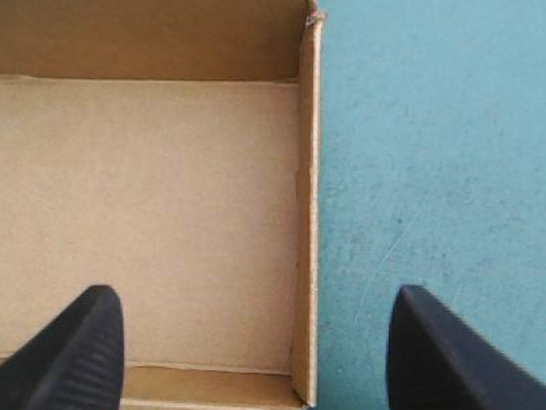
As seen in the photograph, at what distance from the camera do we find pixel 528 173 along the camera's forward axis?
0.394 metres

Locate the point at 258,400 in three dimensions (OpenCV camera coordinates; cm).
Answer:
(-0.7, 8.4, 29.0)

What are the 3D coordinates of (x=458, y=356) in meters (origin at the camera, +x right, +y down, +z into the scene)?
(0.026, 0.021, 0.095)

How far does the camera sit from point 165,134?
0.407m

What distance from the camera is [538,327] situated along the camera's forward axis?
37.5 centimetres

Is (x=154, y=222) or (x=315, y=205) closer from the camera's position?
(x=315, y=205)

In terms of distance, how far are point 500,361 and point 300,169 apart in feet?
0.945

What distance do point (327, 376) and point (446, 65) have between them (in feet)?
0.664

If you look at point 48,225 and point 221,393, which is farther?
point 48,225

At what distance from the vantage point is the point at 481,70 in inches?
16.14

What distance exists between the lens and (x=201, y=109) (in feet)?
1.346

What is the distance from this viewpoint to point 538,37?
41.3 cm

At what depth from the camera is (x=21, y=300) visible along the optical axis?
0.386 m

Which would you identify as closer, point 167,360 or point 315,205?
point 315,205

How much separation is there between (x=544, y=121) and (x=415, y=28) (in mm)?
96

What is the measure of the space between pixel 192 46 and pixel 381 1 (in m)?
0.138

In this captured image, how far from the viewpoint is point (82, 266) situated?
0.389 meters

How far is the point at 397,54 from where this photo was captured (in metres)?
0.415

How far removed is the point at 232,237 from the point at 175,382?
9.7 cm

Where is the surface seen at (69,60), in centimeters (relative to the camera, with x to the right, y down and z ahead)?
(-12.3, -8.8, 38.7)

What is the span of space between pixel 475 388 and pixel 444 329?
0.016 m
